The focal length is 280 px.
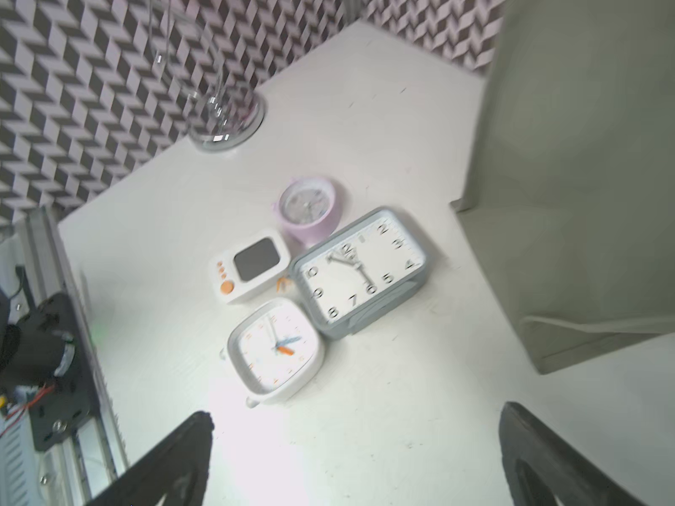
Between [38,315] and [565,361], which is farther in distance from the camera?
[38,315]

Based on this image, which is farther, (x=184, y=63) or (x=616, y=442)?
(x=184, y=63)

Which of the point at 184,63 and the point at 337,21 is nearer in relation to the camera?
the point at 184,63

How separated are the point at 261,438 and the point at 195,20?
0.612 meters

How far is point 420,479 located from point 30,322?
51.0 cm

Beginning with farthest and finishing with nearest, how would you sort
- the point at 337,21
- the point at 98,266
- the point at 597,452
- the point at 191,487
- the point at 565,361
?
the point at 337,21 → the point at 98,266 → the point at 565,361 → the point at 597,452 → the point at 191,487

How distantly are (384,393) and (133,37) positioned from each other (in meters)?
0.604

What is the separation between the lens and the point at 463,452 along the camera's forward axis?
0.263 metres

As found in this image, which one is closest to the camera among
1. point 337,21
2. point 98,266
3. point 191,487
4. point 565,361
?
point 191,487

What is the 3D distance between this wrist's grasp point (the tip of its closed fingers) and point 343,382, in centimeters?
22.2

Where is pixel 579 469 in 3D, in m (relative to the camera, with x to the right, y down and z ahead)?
(0.051, 0.043, 0.062)

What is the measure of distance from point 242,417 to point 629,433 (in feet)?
1.185

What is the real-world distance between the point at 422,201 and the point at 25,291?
0.610 meters

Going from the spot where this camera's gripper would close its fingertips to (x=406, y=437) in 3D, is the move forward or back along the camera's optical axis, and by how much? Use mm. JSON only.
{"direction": "forward", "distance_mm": 179}

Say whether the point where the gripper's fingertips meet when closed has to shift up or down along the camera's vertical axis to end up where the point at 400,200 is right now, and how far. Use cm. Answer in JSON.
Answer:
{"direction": "up", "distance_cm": 12.0}

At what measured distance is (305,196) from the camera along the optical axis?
420 millimetres

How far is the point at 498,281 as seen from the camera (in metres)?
0.327

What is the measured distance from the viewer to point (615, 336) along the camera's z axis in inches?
11.64

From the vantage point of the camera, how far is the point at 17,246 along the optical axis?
0.460m

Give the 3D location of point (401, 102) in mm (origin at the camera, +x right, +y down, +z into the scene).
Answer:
(111, -246, 509)

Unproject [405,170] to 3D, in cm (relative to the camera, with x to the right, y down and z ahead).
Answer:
(10.0, -11.3, 43.1)

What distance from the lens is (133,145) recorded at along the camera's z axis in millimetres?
515

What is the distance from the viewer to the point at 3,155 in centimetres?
40.9

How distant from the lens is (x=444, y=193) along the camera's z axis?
0.401 meters

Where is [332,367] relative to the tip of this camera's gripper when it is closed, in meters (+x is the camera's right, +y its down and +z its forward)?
(-0.002, 0.065, 0.216)

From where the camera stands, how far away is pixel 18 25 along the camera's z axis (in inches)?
14.19

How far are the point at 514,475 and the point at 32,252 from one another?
2.218 ft
